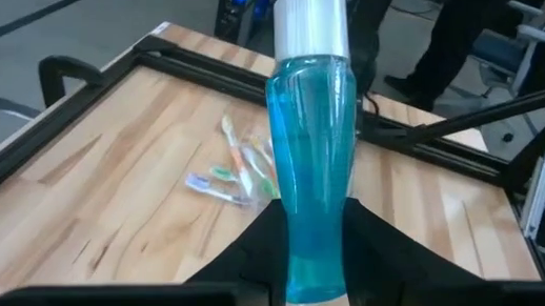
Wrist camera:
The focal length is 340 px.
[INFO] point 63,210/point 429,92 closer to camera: point 63,210
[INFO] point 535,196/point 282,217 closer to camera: point 282,217
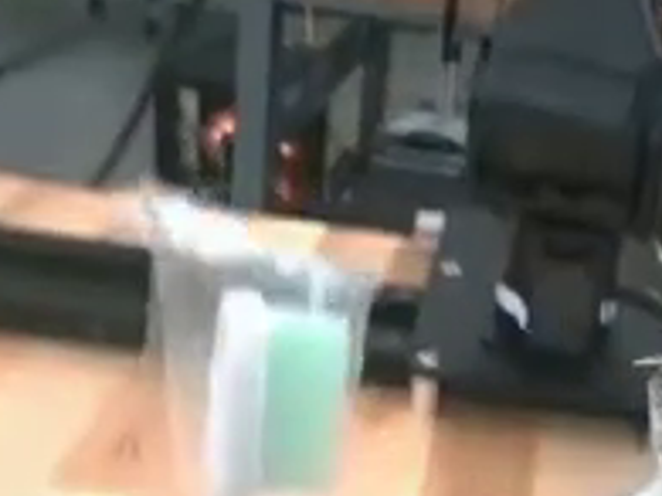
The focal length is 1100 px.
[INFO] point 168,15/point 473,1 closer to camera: point 473,1
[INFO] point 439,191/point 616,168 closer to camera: point 616,168
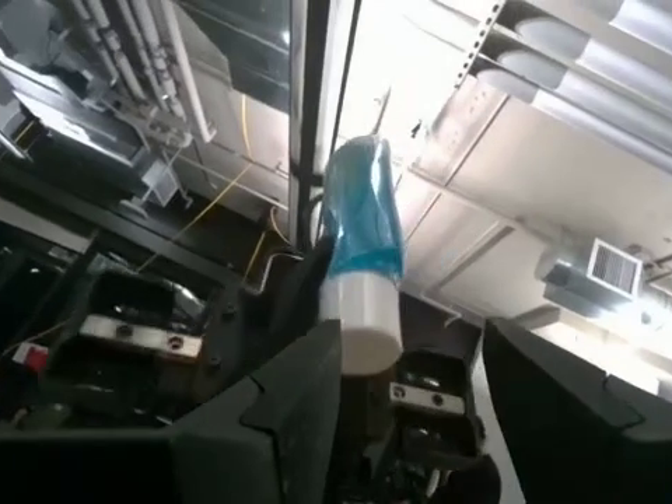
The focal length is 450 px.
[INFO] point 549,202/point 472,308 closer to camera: point 549,202
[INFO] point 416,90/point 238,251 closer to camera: point 416,90
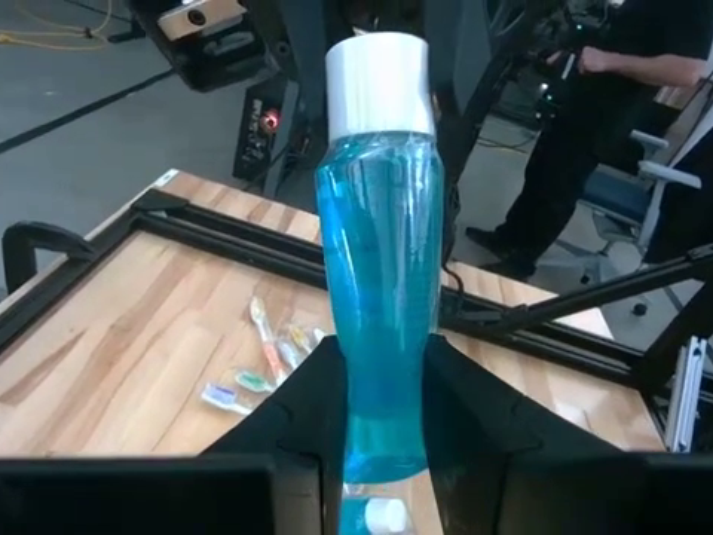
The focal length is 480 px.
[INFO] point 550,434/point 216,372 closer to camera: point 550,434
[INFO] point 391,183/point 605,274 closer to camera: point 391,183
